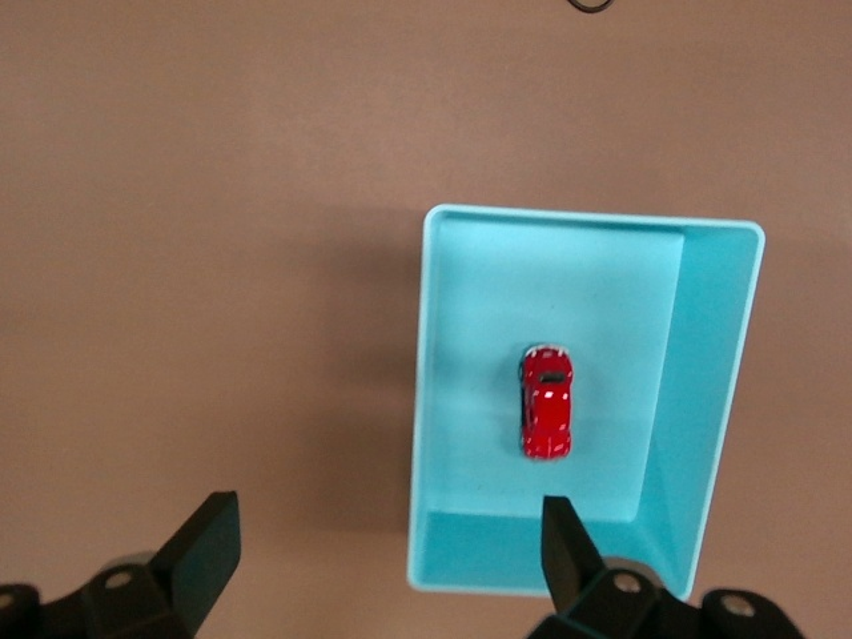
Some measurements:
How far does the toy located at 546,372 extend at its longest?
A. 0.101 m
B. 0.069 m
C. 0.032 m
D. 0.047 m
A
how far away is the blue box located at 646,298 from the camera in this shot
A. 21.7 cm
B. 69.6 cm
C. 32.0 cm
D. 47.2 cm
D
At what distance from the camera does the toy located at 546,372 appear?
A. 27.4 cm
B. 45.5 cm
B
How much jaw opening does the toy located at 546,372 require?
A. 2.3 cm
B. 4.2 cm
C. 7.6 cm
B
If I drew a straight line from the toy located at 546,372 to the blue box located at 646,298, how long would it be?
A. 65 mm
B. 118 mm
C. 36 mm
B
